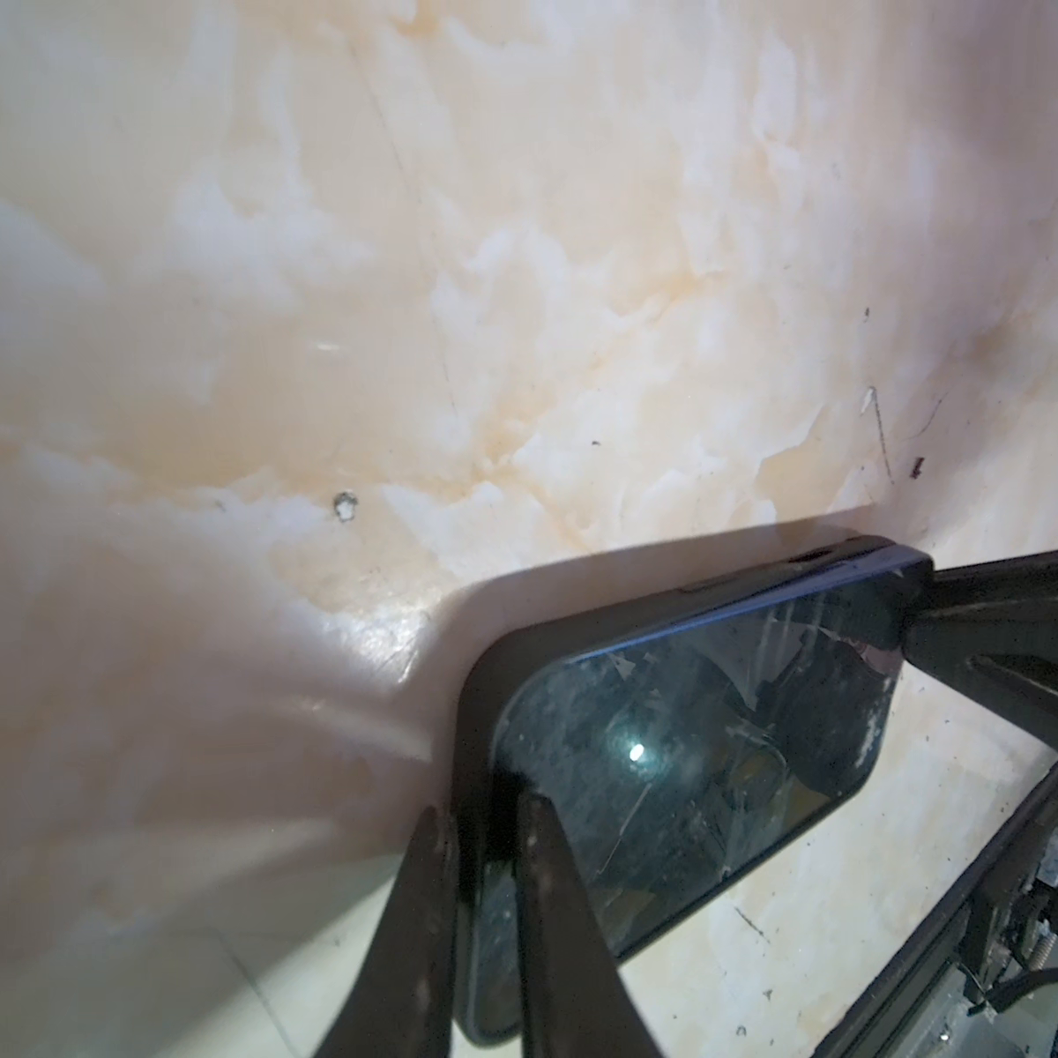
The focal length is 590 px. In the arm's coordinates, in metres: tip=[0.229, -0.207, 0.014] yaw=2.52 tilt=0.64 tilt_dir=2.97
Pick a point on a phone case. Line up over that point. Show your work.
Phone case: pixel (473, 697)
Going straight down, the gripper lands at: (477, 847)
Offset right in the image ≈ 0.003 m
Offset up in the image ≈ 0.022 m
Image right, in the arm's axes = (cos(yaw), sin(yaw)) = (cos(2.52), sin(2.52)) = (-0.813, 0.582)
Image up, in the arm's axes = (-sin(yaw), cos(yaw)) = (-0.582, -0.813)
Move = offset right · image right + offset up · image up = 0.003 · (-0.813, 0.582) + 0.022 · (-0.582, -0.813) = (-0.015, -0.016) m
New position = tip + move = (0.229, -0.207) + (-0.015, -0.016) = (0.214, -0.223) m
Length of the move = √((-0.015)² + (-0.016)²) = 0.022 m
Lined up before the move (within 0.02 m)? 0.022 ≥ 0.02, so no
